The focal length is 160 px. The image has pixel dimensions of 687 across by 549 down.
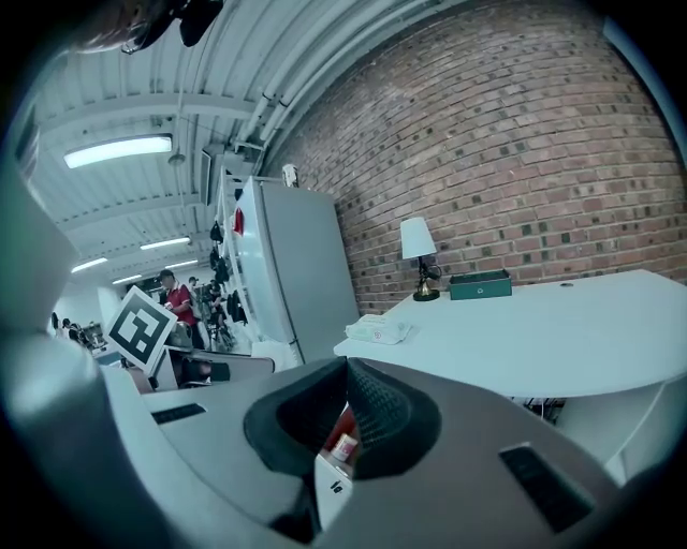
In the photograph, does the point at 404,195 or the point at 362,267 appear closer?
the point at 404,195

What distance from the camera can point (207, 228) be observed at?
340.2 centimetres

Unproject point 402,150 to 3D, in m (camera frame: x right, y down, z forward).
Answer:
(0.336, -0.719, 0.770)

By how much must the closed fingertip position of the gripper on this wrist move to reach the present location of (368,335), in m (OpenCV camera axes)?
(0.082, 0.133, 0.364)

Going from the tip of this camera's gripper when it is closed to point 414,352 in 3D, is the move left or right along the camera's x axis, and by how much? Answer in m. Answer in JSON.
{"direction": "right", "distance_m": 0.185}

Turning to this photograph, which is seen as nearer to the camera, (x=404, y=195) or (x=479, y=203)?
(x=479, y=203)

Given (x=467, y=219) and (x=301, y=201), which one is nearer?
(x=467, y=219)

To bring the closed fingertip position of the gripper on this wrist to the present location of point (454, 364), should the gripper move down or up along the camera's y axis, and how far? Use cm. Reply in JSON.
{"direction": "down", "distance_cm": 13.7}

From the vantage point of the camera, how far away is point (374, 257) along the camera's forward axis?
106.0 centimetres

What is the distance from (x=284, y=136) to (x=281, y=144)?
0.107 metres

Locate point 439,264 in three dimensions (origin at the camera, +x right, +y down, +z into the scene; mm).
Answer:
(506, -53, 780)

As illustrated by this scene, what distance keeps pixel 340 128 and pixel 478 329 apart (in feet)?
4.968

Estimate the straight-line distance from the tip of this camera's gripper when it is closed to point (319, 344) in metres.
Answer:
0.869

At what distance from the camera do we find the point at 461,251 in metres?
0.692

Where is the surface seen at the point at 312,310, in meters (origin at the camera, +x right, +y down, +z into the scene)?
(-0.176, 0.205, 0.888)

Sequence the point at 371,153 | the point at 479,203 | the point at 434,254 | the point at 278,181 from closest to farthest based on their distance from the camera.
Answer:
the point at 479,203 < the point at 434,254 < the point at 371,153 < the point at 278,181

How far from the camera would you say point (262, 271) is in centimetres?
77.5

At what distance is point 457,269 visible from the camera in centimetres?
71.9

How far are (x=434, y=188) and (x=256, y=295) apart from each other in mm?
1200

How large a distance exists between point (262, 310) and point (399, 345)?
2.703 ft

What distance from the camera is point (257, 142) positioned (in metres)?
1.509

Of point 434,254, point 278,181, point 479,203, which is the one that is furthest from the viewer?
point 278,181

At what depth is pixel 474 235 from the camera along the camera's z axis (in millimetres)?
632

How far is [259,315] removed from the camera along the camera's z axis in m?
0.999

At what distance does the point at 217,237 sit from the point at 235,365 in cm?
201.9

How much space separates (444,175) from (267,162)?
2274 mm

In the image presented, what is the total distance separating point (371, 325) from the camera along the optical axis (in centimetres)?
48.1
